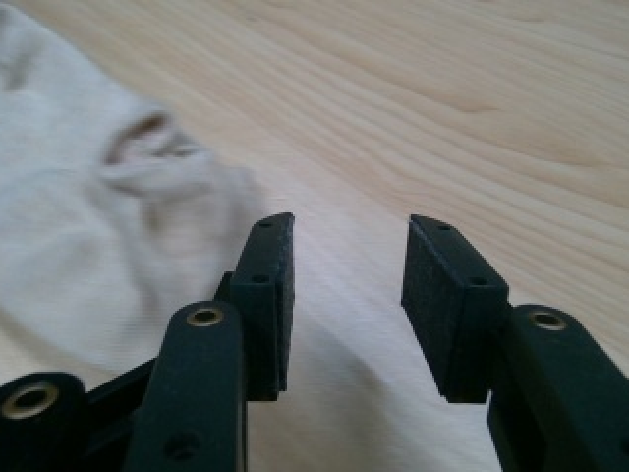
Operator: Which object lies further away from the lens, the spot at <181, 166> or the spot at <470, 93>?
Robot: The spot at <470, 93>
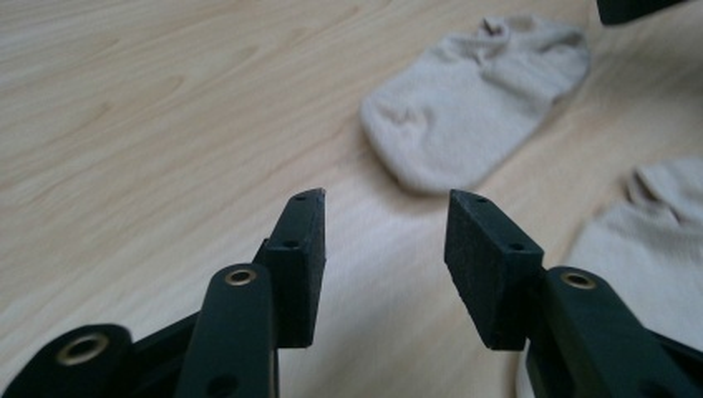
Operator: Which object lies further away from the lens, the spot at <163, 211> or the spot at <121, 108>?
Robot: The spot at <121, 108>
